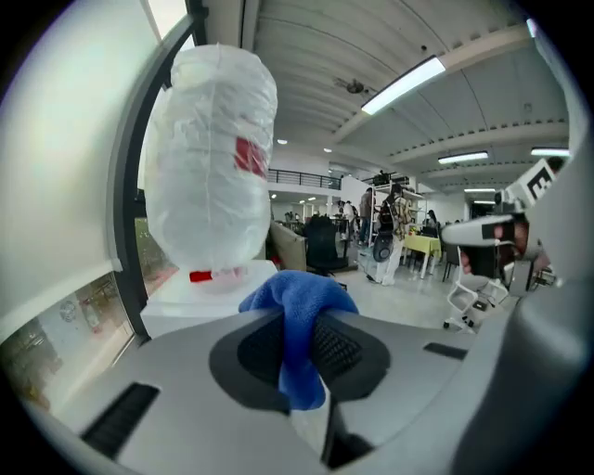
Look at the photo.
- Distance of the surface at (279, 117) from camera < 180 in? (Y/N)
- Y
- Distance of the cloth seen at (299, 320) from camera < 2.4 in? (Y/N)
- N
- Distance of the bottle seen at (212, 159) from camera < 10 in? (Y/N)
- Y
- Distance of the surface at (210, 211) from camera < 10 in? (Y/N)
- Y
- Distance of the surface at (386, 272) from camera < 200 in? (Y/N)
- Y
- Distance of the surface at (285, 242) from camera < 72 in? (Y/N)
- Y
